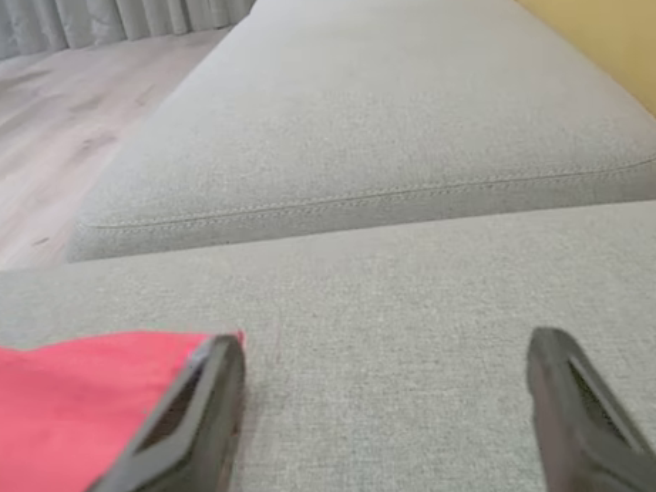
From the camera's point of view, is the spot at pixel (420,63) or the spot at pixel (312,427) farther away?
Answer: The spot at pixel (420,63)
which is deeper the spot at pixel (567,103) or the spot at pixel (572,383)
Answer: The spot at pixel (567,103)
which of the spot at pixel (349,56) and the spot at pixel (347,26) does the camera see from farther away
Answer: The spot at pixel (347,26)
Find the distance between the spot at pixel (500,108) and the spot at pixel (312,427). No need to be exact.
Answer: 457 mm
